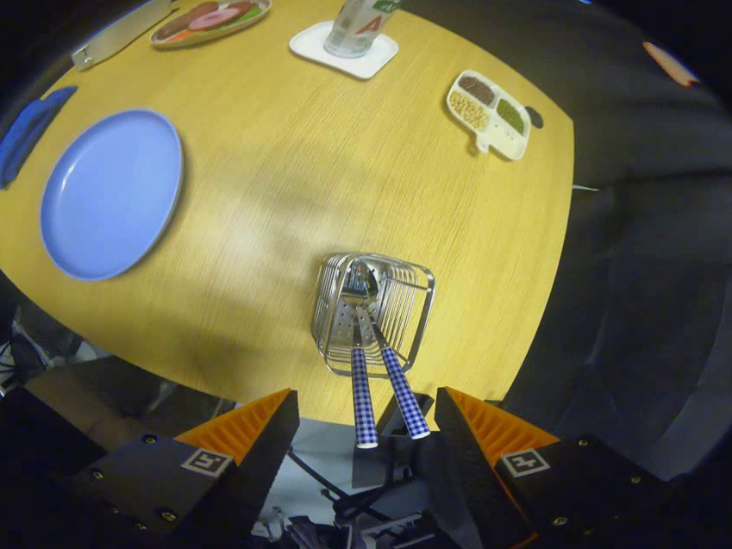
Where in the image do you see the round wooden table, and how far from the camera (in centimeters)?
(297, 180), 27.9 centimeters

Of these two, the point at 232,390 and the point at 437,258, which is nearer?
the point at 232,390

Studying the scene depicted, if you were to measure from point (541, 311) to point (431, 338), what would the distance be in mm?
209

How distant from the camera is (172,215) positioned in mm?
241

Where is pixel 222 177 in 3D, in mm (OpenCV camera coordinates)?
(-150, -119, 254)

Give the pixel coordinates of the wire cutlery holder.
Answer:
[378, 308]

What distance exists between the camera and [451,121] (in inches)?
13.02

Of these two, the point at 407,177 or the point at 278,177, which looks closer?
the point at 278,177

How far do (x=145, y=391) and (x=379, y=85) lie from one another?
737 mm

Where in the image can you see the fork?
(401, 386)

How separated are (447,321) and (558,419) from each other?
0.566m

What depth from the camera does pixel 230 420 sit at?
9.5 cm

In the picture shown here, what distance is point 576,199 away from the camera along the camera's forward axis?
23.51 inches

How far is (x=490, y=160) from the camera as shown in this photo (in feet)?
1.155

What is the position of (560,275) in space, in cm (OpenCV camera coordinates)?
(51.5, -0.3, 62.1)

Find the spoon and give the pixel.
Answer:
(360, 370)

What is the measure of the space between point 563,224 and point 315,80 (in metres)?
0.468

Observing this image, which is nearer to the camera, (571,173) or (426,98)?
(426,98)

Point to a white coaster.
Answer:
(313,44)

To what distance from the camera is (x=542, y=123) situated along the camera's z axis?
39.6 cm

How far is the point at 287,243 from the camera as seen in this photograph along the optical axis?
0.916 ft

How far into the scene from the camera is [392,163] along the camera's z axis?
1.012 ft
